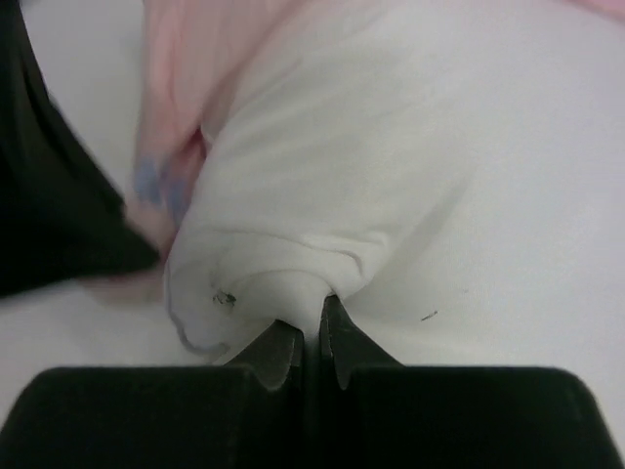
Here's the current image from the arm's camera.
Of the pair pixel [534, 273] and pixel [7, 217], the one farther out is pixel [534, 273].
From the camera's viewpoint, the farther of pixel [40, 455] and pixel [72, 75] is pixel [72, 75].
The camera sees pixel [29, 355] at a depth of 11 in.
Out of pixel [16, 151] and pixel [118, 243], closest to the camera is pixel [16, 151].
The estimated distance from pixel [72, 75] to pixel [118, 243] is 11 in.
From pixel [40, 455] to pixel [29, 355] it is 12 in.
